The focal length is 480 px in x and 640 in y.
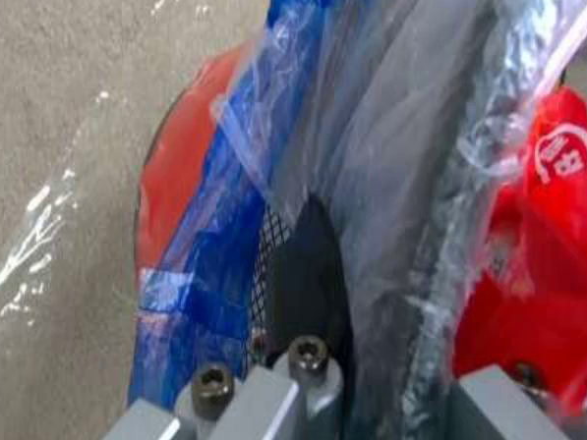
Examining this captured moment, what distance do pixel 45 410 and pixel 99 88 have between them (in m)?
0.19

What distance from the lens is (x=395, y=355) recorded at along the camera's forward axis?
0.09 meters

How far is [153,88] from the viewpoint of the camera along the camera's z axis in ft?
1.35

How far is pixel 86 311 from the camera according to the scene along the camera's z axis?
36.7cm

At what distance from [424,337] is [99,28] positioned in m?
0.38

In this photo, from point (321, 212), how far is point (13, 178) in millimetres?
309

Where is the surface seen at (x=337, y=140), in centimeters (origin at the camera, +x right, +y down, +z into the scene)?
(1.1, -1.5, 12.0)

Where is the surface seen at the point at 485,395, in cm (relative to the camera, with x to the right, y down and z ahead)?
(3.3, 2.2, 8.1)

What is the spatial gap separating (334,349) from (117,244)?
0.32 metres

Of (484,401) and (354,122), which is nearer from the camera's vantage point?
(484,401)

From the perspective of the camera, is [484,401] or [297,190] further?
[297,190]

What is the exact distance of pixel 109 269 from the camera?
0.38m

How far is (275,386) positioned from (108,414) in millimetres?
334

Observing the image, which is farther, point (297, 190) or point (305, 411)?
point (297, 190)

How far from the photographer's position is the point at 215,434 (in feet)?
0.25

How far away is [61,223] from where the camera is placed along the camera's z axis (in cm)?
36.1

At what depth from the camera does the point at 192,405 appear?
3.70 inches

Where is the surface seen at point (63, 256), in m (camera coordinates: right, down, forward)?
(-0.175, 0.021, 0.360)

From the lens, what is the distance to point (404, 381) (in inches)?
3.33

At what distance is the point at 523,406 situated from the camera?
0.260ft

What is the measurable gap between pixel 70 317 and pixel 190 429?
0.32 m
